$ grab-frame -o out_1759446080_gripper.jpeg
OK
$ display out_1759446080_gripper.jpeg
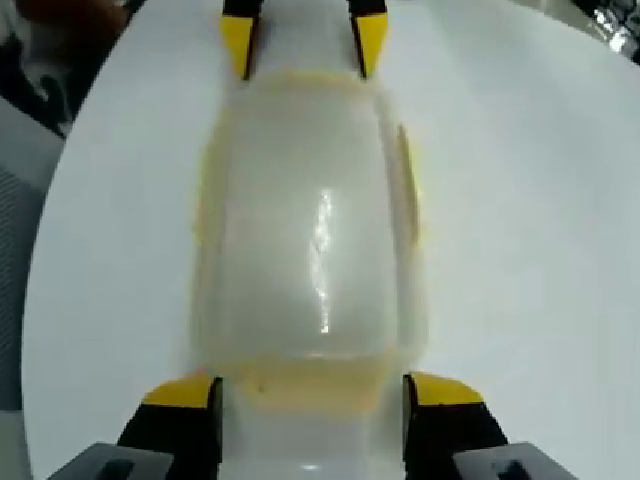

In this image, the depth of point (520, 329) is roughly 14.8 cm.
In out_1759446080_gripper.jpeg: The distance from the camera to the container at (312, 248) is 16.0 cm.
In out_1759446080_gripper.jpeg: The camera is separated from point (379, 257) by 15.9 cm.
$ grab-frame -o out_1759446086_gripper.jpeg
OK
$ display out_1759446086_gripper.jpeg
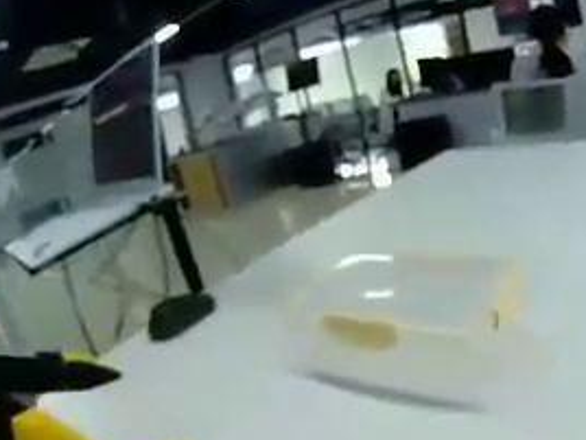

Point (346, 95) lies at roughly 528.8 cm from the camera.
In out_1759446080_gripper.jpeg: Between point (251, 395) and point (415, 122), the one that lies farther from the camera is point (415, 122).
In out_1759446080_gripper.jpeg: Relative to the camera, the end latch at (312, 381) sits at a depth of 13.7 cm.
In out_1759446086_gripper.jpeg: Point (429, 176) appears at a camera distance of 99.6 cm.
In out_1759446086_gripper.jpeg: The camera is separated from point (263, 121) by 529.4 cm.
